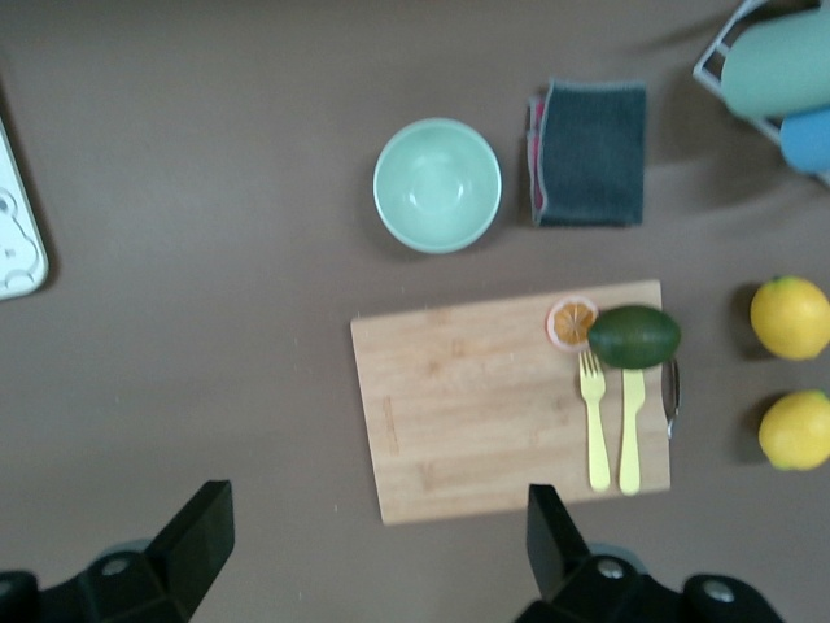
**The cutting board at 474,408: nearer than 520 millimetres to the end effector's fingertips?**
yes

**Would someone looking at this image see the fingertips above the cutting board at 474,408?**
no

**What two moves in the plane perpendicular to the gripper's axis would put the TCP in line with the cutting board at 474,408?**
right by 75 millimetres, down by 88 millimetres

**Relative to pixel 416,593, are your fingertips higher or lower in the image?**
higher

